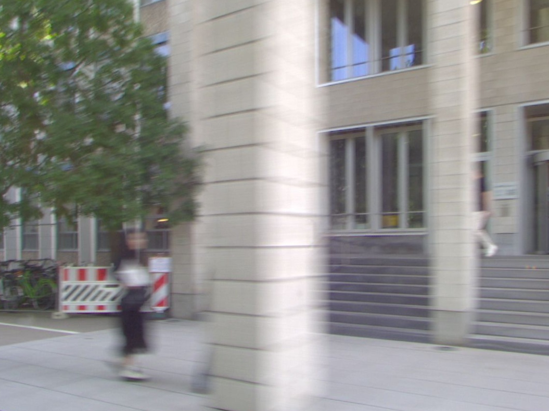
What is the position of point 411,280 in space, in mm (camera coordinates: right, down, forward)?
(2612, 1387, 9620)

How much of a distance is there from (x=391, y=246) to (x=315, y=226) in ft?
35.2

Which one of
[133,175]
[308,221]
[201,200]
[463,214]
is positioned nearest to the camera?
[308,221]

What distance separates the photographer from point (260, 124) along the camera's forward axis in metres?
3.12

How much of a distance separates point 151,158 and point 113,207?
4.36ft

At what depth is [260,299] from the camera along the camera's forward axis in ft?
10.0

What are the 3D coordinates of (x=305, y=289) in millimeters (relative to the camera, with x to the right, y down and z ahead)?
(210, 543, 3376)

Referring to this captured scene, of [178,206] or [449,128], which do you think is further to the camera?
[178,206]

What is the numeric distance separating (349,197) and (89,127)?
7.68 meters

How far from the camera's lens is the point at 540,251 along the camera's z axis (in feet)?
40.5

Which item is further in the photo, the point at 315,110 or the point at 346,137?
the point at 346,137

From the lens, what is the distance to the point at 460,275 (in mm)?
7612

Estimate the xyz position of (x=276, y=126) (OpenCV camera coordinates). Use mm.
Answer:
(16, -461, 3144)

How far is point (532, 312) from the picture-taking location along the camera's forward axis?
310 inches

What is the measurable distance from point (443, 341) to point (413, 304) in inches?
51.1

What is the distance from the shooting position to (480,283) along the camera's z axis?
8.95 meters

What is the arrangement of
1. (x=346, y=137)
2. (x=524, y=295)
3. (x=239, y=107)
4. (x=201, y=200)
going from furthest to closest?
(x=346, y=137), (x=201, y=200), (x=524, y=295), (x=239, y=107)

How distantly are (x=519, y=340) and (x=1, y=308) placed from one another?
11.4m

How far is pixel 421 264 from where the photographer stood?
10.1 metres

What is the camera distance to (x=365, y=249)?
46.5ft

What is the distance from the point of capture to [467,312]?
7.52 metres

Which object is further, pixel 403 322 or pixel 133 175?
pixel 133 175

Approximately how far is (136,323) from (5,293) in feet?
28.7
